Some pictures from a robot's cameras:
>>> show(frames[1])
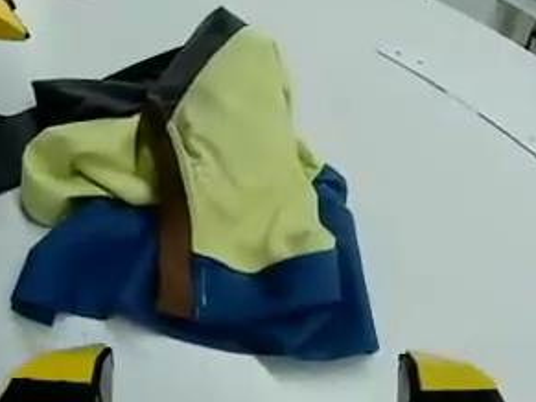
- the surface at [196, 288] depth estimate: 19.8 cm
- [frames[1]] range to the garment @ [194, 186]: 22.5 cm
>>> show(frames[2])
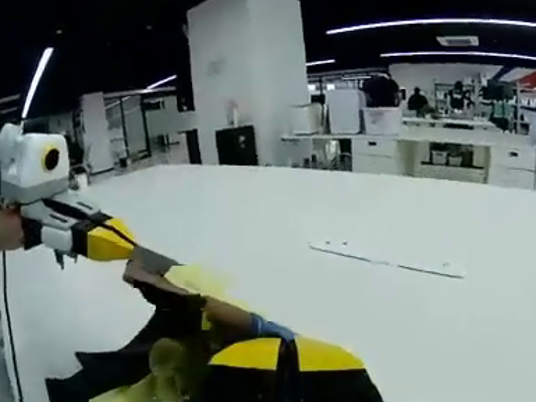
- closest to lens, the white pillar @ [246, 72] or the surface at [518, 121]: the white pillar @ [246, 72]
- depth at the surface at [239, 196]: 95.5 cm
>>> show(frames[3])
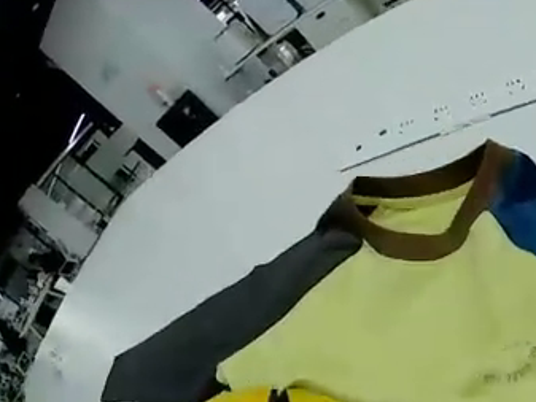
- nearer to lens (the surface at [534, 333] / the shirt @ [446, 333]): the surface at [534, 333]
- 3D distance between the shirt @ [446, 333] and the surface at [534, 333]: 5.2 cm
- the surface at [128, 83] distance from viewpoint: 268.8 cm
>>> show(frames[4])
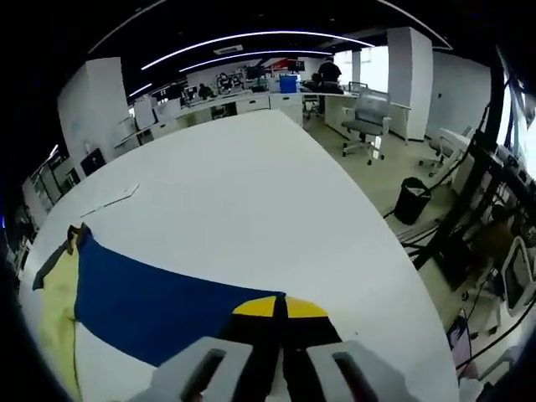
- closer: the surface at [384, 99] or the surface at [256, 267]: the surface at [256, 267]
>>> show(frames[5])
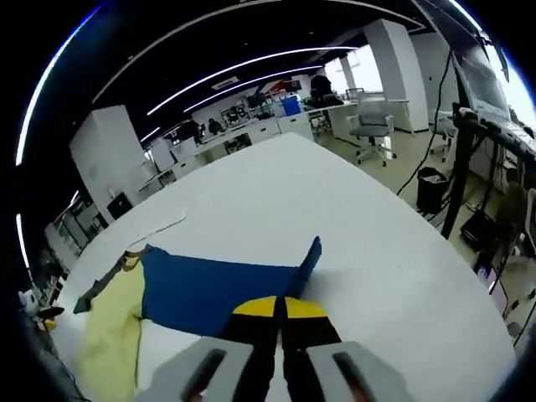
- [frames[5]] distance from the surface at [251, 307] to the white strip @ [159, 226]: 49.2 cm
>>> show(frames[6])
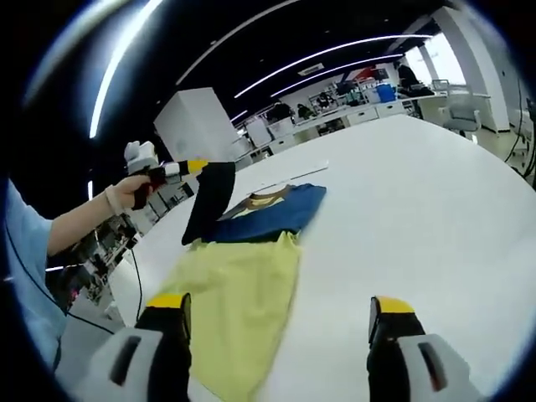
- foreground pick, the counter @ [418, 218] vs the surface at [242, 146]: the counter @ [418, 218]
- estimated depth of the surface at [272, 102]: 547.9 cm
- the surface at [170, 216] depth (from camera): 128.8 cm
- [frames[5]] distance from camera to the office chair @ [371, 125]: 188.9 cm
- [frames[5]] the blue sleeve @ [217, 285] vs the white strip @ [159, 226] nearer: the blue sleeve
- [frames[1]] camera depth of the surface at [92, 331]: 18.1 cm
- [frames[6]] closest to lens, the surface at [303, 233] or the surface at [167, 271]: the surface at [303, 233]
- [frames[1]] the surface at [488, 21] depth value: 183.9 cm
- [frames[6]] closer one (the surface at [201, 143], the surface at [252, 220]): the surface at [252, 220]
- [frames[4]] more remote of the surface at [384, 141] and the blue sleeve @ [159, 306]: the surface at [384, 141]
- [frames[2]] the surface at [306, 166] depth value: 312.1 cm
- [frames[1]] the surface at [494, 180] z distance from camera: 34.2 cm
